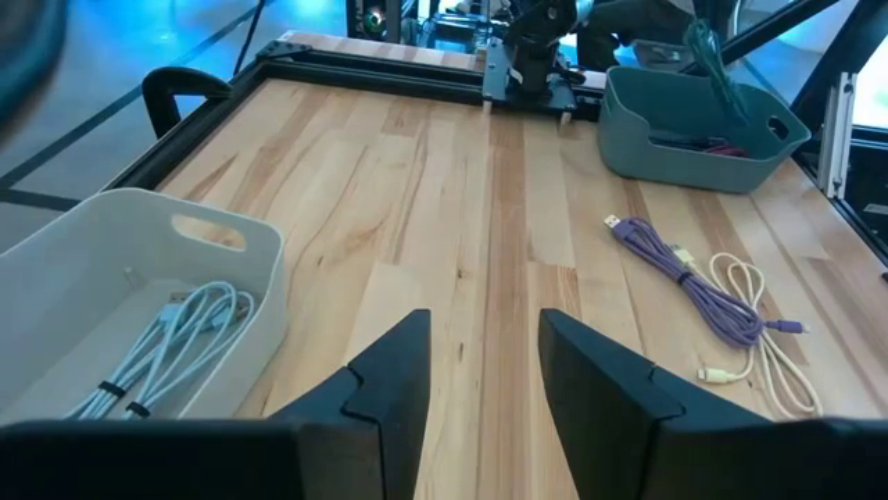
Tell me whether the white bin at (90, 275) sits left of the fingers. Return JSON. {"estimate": true}
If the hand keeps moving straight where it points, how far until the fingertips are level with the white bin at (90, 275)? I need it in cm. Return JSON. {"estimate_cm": 18.1}
